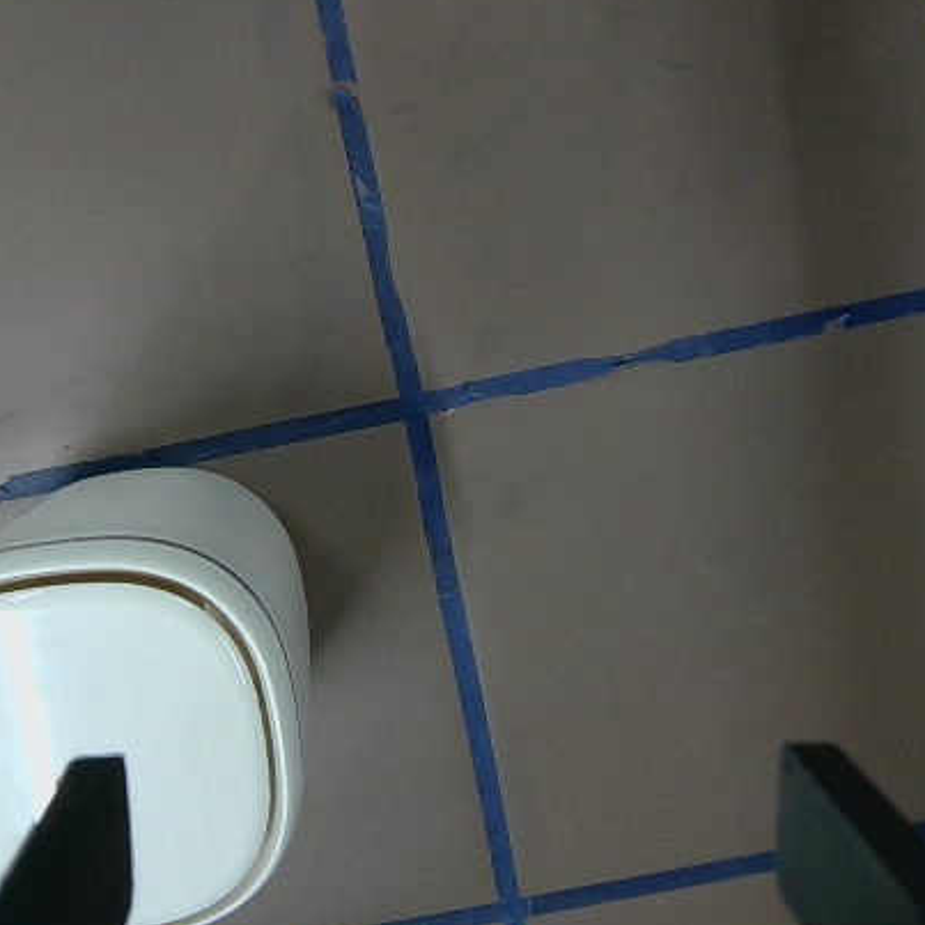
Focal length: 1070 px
- What is the projected distance from the fingertips to the lid at (24, 682) along the approach direction?
1: 57.0 centimeters
2: 29.7 centimeters
3: 15.5 centimeters
- 3
- Should the jaws be shifted right to match up with the lid at (24, 682)?
1: Yes
2: No
- 2
